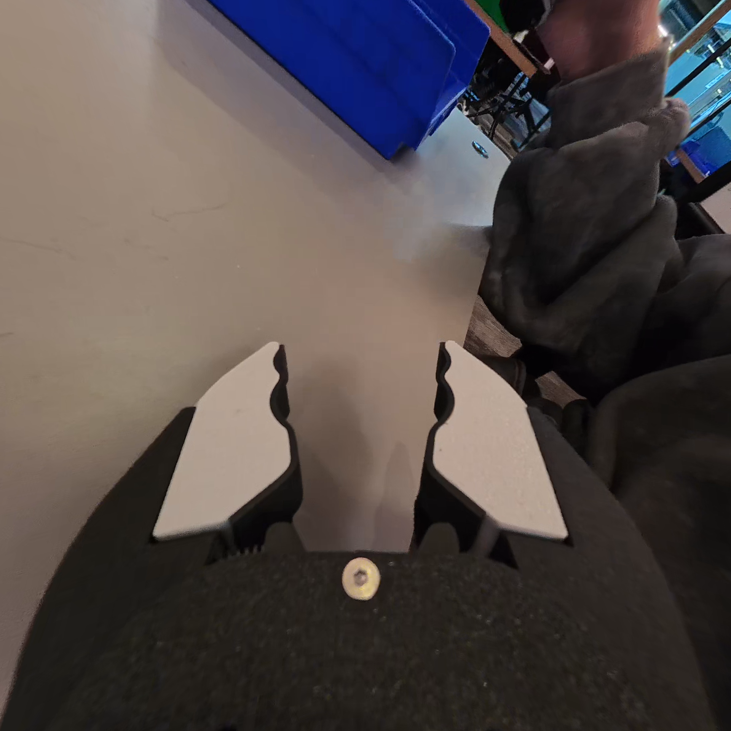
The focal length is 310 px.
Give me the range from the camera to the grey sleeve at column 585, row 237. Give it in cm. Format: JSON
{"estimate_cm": 30.3}
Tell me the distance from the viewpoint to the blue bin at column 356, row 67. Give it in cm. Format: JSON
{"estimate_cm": 27.5}
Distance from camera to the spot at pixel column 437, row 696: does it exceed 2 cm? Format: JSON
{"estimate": true}
